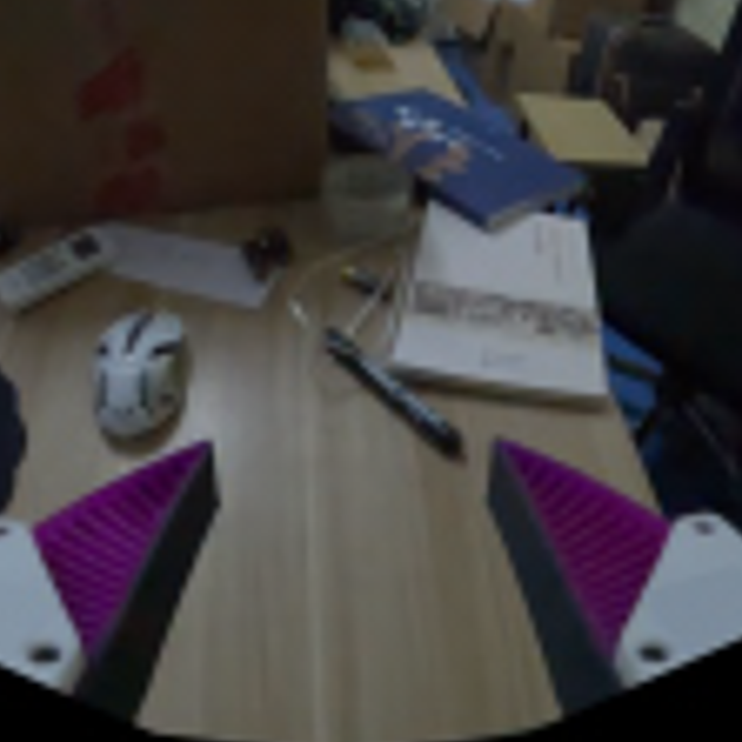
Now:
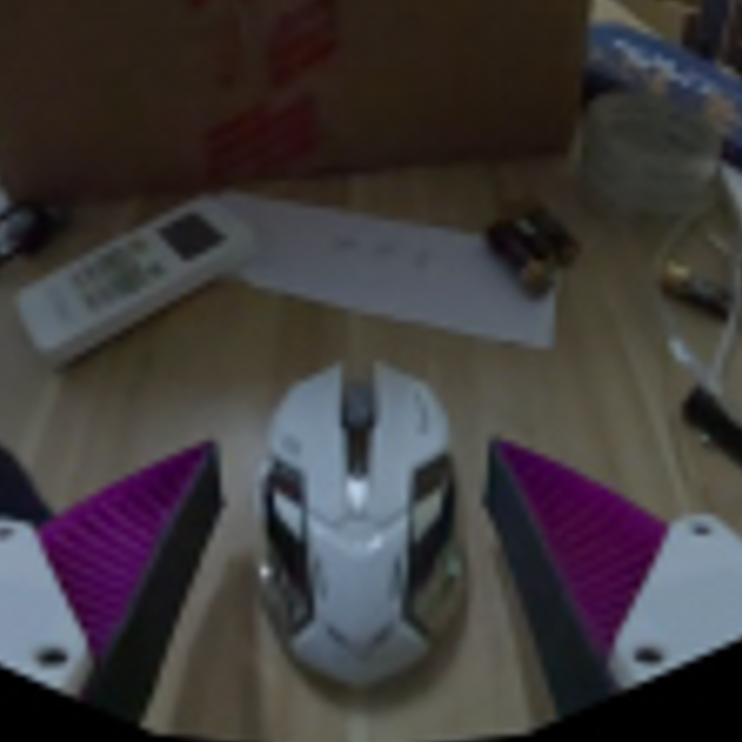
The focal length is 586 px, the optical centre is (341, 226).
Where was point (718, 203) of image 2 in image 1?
[414, 227]
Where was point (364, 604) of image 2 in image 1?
[123, 395]
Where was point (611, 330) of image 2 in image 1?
[299, 300]
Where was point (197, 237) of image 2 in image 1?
[87, 248]
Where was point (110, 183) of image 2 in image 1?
[44, 216]
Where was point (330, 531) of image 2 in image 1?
[115, 367]
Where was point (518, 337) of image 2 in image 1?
[243, 302]
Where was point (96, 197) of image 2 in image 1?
[36, 224]
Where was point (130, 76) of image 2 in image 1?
[53, 156]
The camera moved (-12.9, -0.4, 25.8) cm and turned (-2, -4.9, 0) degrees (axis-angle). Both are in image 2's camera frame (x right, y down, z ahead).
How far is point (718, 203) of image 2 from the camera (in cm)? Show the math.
Match in image 1: (414, 227)
Lens distortion: too large to triangulate
Depth by eye ≈ 34.5 cm
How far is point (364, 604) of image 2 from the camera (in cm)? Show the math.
Match in image 1: (123, 395)
Lens distortion: too large to triangulate
Depth by eye ≈ 14.6 cm
